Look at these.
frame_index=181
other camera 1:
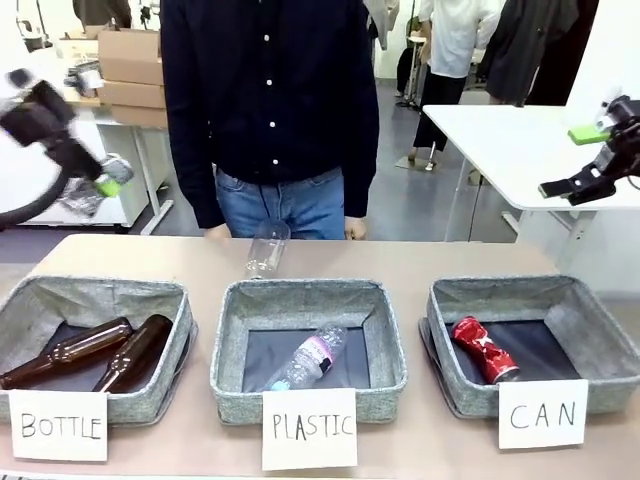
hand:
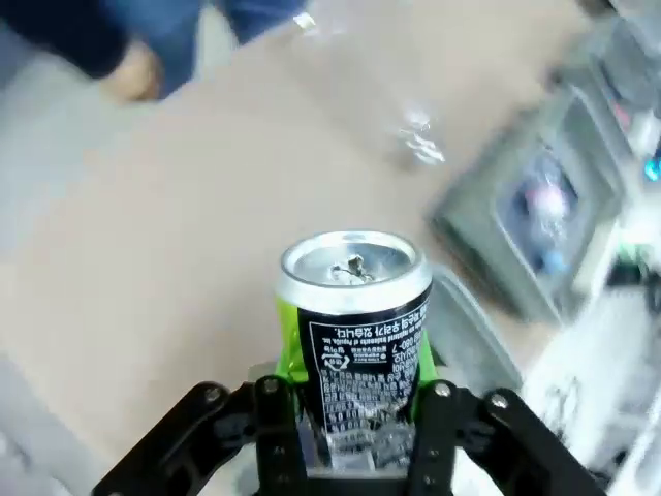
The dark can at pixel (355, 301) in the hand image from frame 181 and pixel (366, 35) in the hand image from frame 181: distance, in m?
About 0.461 metres.
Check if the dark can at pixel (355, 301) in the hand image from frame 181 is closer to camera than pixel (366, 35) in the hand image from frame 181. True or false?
True.
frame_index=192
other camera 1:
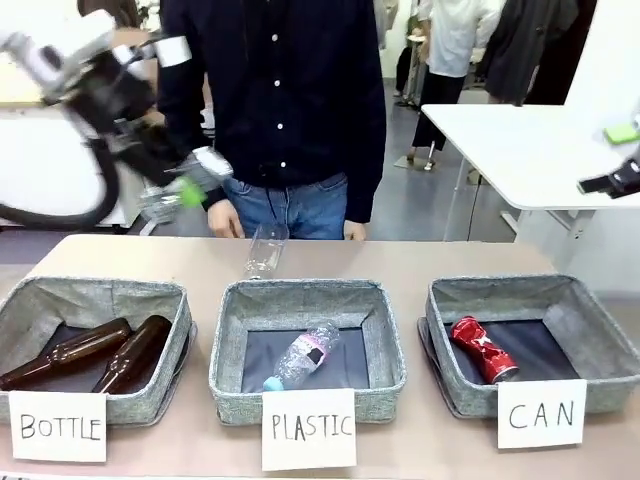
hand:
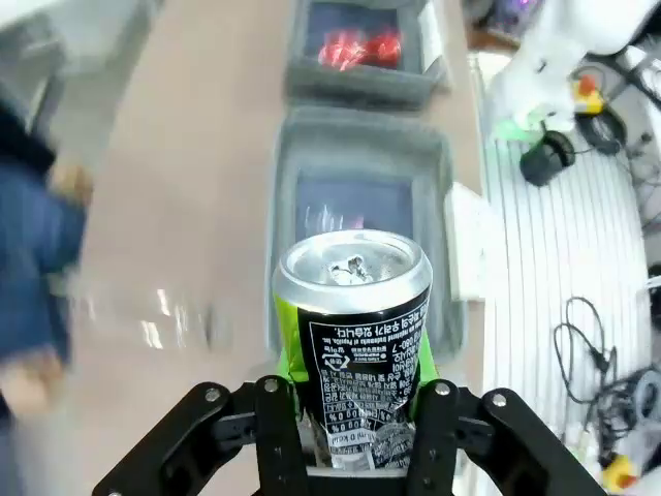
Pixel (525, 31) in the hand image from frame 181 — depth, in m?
About 0.525 metres.
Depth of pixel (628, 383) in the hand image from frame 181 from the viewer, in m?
About 0.733 metres.
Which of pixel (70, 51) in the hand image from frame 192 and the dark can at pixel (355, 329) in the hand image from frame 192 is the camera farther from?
Pixel (70, 51) in the hand image from frame 192.
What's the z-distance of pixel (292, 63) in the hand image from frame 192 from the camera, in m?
About 0.469 metres.
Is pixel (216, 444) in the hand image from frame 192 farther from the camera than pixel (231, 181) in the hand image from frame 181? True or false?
False.
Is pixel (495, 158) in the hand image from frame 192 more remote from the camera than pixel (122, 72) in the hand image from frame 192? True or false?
False.
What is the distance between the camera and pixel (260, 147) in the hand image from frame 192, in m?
About 0.523 metres.
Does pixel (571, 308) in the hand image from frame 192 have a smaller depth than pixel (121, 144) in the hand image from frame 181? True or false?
False.
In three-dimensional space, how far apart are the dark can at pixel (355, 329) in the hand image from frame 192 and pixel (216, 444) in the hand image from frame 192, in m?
About 0.054 metres.
